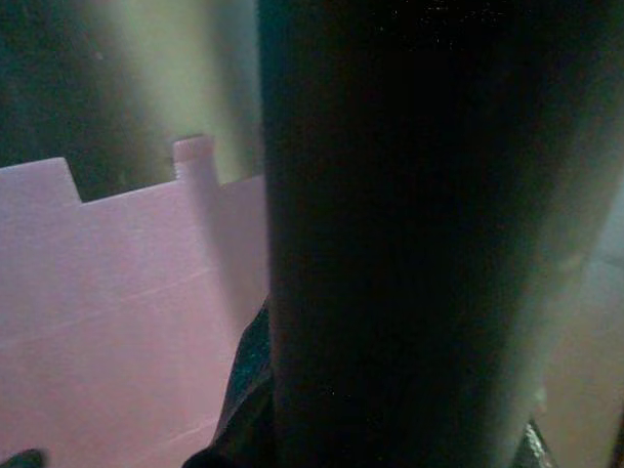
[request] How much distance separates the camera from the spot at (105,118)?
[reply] 0.28 metres
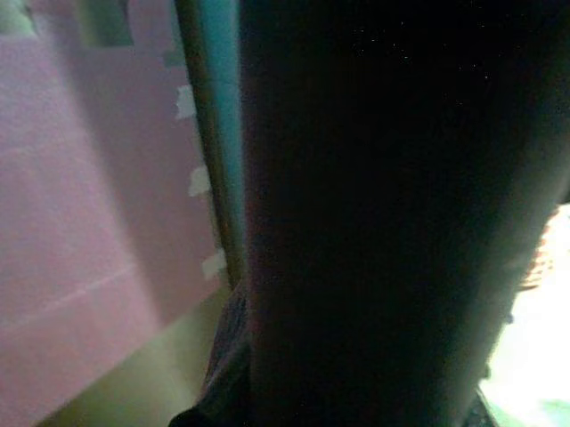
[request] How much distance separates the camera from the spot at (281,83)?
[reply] 0.05 metres
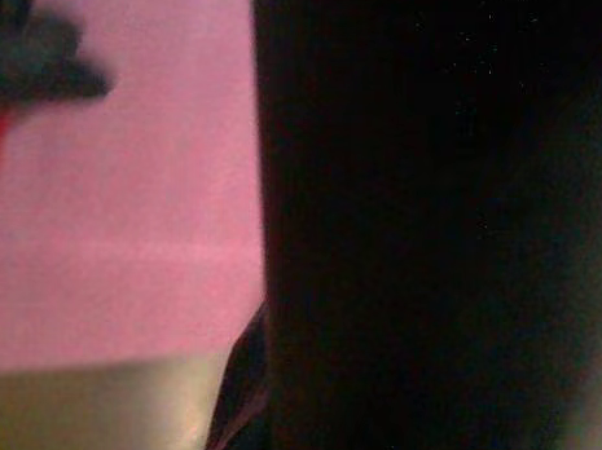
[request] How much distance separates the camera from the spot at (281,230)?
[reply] 0.06 metres
